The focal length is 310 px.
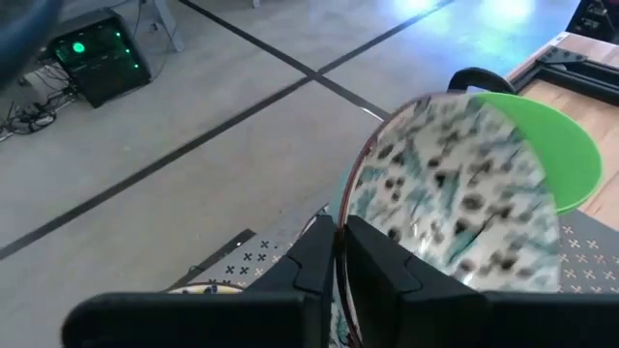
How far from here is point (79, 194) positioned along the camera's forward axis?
170.9 centimetres

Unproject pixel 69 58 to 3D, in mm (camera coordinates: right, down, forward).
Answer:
(-1611, -789, 2059)

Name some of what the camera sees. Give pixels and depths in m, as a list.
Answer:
- green bowl (566, 156): 0.231 m

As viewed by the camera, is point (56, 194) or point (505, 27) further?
point (505, 27)

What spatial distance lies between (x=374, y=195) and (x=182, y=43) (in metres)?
3.14

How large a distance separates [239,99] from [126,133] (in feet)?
2.51

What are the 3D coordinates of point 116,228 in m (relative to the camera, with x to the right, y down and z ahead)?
(-0.958, 0.253, 1.527)

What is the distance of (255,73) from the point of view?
2338 millimetres

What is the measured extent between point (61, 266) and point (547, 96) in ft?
6.15

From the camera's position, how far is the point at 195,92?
226.0 cm

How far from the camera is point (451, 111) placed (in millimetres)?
147

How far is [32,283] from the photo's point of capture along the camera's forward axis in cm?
138.3

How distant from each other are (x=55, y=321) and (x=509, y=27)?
10.955ft

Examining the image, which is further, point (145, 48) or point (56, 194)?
point (145, 48)

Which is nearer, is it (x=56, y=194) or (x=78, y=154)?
(x=56, y=194)

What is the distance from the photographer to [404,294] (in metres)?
0.06

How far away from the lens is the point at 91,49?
2121 mm

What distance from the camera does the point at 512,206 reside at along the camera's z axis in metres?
0.17
